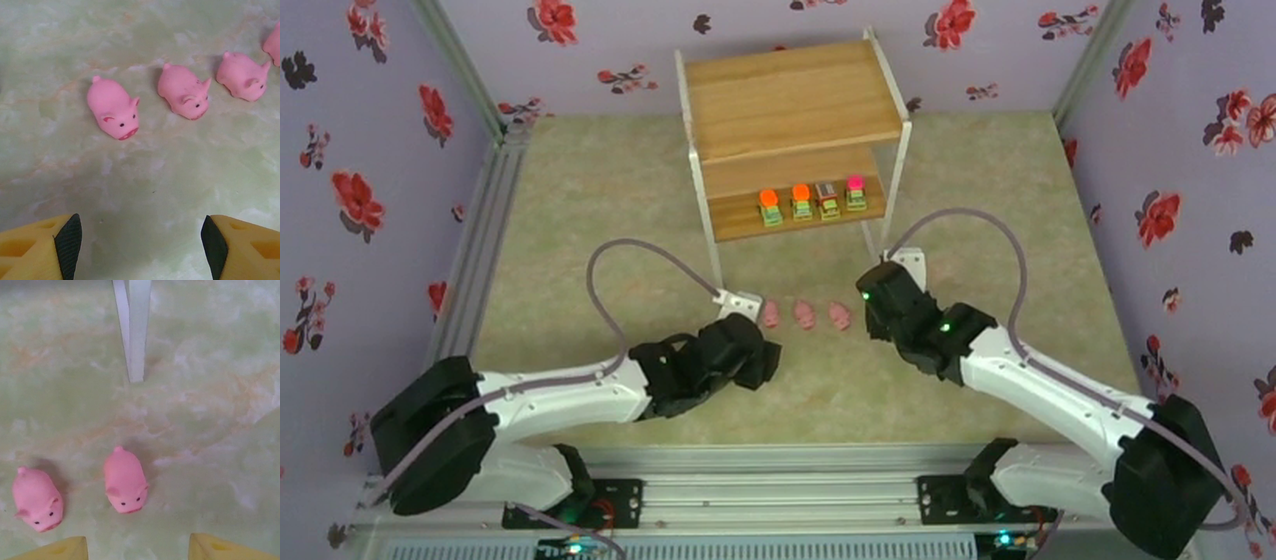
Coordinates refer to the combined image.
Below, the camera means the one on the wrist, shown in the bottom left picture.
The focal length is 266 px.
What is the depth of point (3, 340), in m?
0.254
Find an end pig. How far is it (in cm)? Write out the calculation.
Location: (126, 480)
Edge pixels: (113, 451), (135, 511)
Size in the image = sqrt((135 - 113)**2 + (511 - 451)**2) = 64 px
True size ~ 4.7 cm
Depth = focal length * true size / size in the image = 266 * 4.7 / 64 = 19.5 cm
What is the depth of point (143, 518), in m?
0.206
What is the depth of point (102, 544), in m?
0.200
